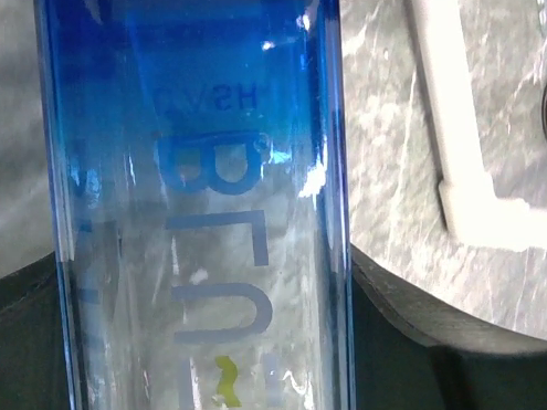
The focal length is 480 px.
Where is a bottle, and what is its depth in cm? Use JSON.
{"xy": [188, 6], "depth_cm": 8.8}
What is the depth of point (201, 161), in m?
0.09
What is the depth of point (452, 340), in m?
0.07
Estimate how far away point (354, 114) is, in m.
0.27
